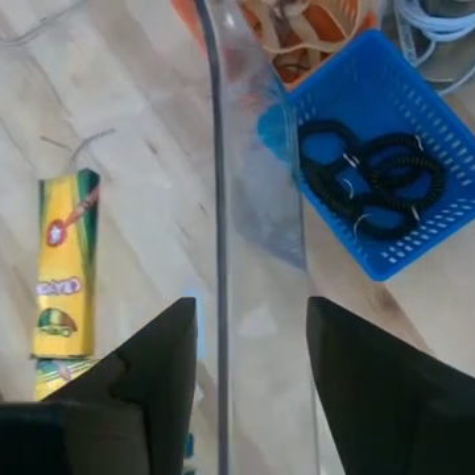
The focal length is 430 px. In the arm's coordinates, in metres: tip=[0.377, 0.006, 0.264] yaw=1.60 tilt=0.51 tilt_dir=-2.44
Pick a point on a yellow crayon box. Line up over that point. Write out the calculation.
Yellow crayon box: at (65, 264)
Where the gripper would land: (337, 276)
Gap right in the image ≈ -0.123 m
Gap up in the image ≈ 0.013 m
Image right, in the arm's axes = (cos(yaw), sin(yaw)) = (cos(1.60), sin(1.60)) = (-0.029, 1.000)
Image up, in the arm's axes = (-sin(yaw), cos(yaw)) = (-1.000, -0.029)
Move = gap right × image right + gap up × image up = -0.123 × (-0.029, 1.000) + 0.013 × (-1.000, -0.029) = (-0.009, -0.123) m
New position = tip + move = (0.377, 0.006) + (-0.009, -0.123) = (0.368, -0.117) m
Distance to move = √((-0.009)² + (-0.123)²) = 0.123 m
Lined up to begin with (within 0.02 m)? 0.123 ≥ 0.02, so no
